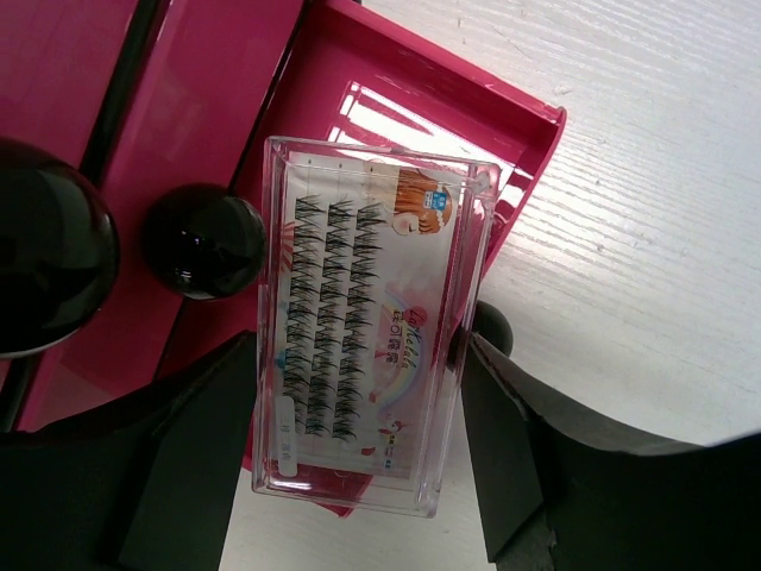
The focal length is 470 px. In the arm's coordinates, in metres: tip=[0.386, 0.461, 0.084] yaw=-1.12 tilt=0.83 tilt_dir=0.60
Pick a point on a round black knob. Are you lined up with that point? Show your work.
Round black knob: pixel (60, 244)
Going straight down, the gripper lands at: (361, 344)
Offset right in the image ≈ -0.022 m
Offset up in the image ≈ 0.028 m
Image right, in the arm's axes = (cos(yaw), sin(yaw)) = (cos(-1.12), sin(-1.12)) = (0.436, -0.900)
Image up, in the arm's axes = (-sin(yaw), cos(yaw)) = (0.900, 0.436)
Move = offset right × image right + offset up × image up = -0.022 × (0.436, -0.900) + 0.028 × (0.900, 0.436) = (0.016, 0.032) m
New position = tip + move = (0.386, 0.461) + (0.016, 0.032) = (0.402, 0.493) m
Length of the move = √(0.016² + 0.032²) = 0.036 m
Lined up (within 0.02 m)? 0.036 ≥ 0.02, so no
